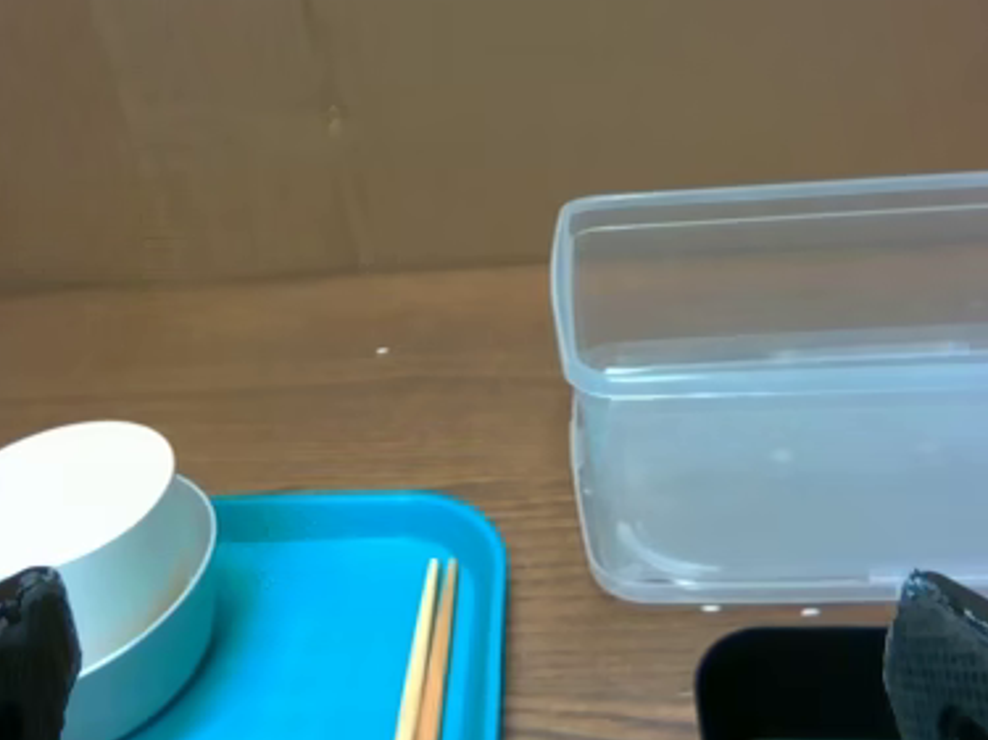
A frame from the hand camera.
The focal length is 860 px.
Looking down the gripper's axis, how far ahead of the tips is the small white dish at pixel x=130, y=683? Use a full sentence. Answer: The approach depth from the fingertips to the small white dish at pixel x=130, y=683 is about 13.2 cm.
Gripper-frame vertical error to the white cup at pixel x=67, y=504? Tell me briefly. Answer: Shift 11.0 cm down.
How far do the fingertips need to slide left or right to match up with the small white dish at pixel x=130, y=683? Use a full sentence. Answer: Relative to the jaws, the side-to-side position of the small white dish at pixel x=130, y=683 is 11.6 cm left.
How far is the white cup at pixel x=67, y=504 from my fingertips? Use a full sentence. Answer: The gap from the gripper tips to the white cup at pixel x=67, y=504 is around 23.9 cm.
